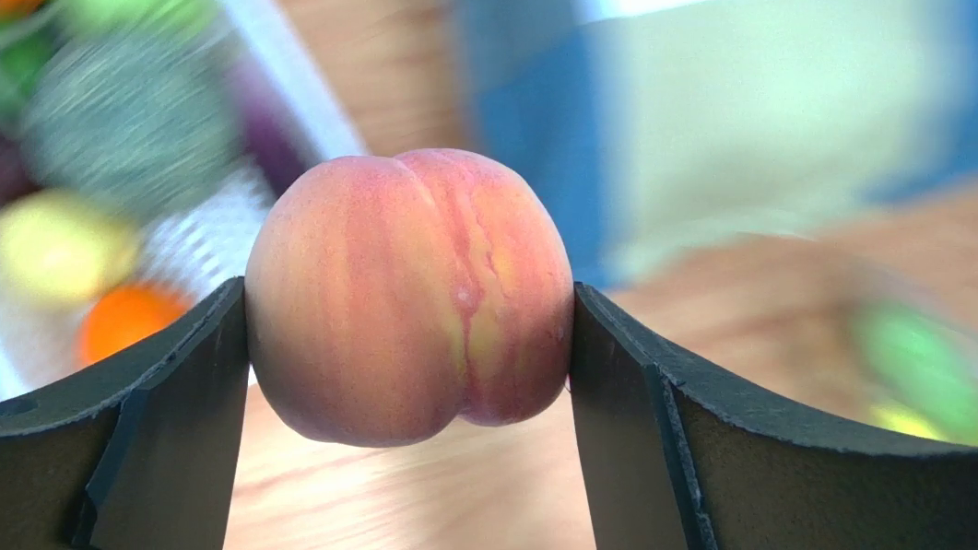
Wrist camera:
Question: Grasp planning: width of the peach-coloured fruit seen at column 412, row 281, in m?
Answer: It's about 0.07 m across.

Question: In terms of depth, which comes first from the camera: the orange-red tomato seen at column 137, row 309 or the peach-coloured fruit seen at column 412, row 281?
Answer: The nearer one is the peach-coloured fruit.

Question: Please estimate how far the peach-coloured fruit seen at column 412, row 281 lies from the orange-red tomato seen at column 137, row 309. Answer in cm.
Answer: About 31 cm.

